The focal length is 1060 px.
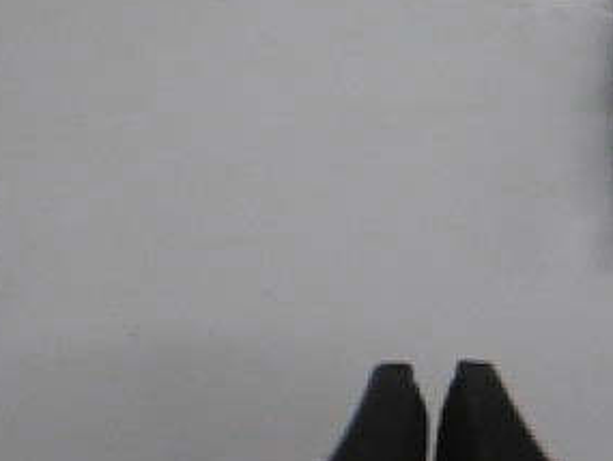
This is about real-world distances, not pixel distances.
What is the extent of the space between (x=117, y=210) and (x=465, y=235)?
0.273ft

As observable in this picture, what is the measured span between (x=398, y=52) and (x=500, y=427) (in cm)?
17.7

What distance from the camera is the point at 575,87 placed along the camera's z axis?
0.832 feet

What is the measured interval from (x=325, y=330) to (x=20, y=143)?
8.8 centimetres

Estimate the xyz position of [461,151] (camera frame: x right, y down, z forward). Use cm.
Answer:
(3.7, -1.9, 25.4)

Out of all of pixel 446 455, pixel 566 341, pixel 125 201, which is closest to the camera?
pixel 446 455

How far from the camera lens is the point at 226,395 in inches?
9.76

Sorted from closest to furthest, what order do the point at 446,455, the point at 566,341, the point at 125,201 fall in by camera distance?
1. the point at 446,455
2. the point at 566,341
3. the point at 125,201

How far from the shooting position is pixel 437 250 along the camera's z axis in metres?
0.249

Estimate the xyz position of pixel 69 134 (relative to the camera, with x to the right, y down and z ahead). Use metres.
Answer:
(-0.057, -0.024, 0.267)

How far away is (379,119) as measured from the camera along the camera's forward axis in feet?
0.848

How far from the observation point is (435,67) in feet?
0.852

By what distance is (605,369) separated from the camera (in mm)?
238

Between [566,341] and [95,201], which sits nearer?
[566,341]

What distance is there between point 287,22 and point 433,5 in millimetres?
37

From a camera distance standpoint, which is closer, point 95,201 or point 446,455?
point 446,455

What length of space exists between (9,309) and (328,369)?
7.5 cm

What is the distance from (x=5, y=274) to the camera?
261 millimetres

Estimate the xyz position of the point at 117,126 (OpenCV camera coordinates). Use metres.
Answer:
(-0.046, -0.026, 0.266)

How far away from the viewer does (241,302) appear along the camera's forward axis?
0.828 feet

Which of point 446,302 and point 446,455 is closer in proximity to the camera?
point 446,455

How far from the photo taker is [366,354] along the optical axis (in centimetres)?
24.6

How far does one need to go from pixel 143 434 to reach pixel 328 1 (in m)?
0.112
